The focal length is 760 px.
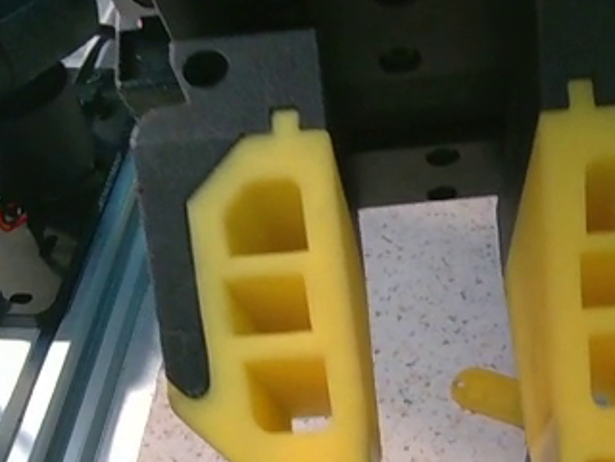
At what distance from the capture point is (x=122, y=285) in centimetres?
40.4

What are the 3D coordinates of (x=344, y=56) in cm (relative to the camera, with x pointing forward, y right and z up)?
(12.1, 0.6, 2.7)

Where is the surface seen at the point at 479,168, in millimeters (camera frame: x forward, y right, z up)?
(147, 34, 12)

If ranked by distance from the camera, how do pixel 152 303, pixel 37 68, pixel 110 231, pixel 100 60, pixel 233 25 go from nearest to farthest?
pixel 233 25 → pixel 37 68 → pixel 152 303 → pixel 110 231 → pixel 100 60

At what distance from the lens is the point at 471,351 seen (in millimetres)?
350

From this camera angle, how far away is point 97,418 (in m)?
0.35

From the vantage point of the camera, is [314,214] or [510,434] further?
[510,434]

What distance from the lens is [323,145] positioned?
0.343ft

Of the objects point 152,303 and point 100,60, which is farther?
point 100,60

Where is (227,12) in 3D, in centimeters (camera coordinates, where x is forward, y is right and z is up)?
(11.4, -1.1, 3.1)

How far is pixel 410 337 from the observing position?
359 mm

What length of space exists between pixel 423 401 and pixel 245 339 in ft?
0.81

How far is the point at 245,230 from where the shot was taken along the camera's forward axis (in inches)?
4.25

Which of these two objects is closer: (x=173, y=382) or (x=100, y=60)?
(x=173, y=382)

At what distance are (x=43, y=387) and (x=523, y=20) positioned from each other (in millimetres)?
308

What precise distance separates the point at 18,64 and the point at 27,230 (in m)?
0.10

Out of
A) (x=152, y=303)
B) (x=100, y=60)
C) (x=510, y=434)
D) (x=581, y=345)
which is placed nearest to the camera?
(x=581, y=345)

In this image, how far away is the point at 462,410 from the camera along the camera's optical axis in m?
0.33

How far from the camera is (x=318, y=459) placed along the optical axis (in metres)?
0.10

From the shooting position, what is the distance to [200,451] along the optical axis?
1.072ft

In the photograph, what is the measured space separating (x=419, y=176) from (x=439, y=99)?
22 mm

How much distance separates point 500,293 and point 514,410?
69mm

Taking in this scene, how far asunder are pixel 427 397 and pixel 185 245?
25.1 centimetres
